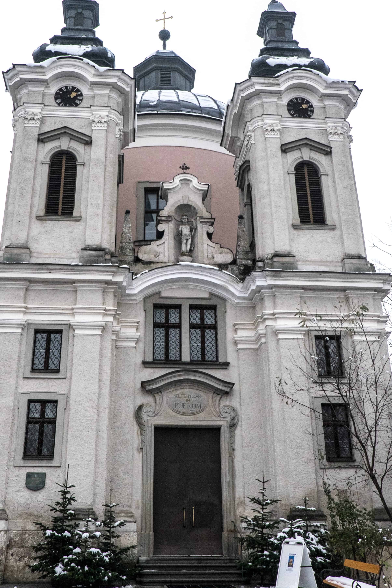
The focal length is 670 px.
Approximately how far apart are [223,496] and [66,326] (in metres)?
5.38

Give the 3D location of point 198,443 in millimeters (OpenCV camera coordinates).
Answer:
(59, 3565, 16132)

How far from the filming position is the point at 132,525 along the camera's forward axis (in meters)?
14.5

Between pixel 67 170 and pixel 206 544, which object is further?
pixel 67 170

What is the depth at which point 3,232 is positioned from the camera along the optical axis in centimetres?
1718

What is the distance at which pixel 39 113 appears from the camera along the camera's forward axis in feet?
60.7

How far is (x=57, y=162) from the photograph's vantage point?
59.7 feet

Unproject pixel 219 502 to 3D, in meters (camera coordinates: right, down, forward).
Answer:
(0.53, 4.80, 15.64)

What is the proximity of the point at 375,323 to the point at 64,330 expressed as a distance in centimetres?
763

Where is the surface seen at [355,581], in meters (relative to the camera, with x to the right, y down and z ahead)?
(2.40, 4.31, 10.24)

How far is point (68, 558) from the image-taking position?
12303mm

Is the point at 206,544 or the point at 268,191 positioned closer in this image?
the point at 206,544

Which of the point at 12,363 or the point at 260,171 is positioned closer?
the point at 12,363

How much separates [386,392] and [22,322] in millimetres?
8337

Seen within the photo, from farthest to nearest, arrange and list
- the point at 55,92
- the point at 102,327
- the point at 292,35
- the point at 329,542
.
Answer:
the point at 292,35
the point at 55,92
the point at 102,327
the point at 329,542

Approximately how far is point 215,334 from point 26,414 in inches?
201

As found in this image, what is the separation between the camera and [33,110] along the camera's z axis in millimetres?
18530

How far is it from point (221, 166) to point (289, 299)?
879 centimetres

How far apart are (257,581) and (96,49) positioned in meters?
15.4

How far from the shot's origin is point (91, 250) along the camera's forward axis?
1680 cm

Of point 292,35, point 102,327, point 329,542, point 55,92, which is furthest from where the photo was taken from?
point 292,35

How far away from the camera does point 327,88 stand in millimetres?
19571

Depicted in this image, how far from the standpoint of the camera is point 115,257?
16847mm
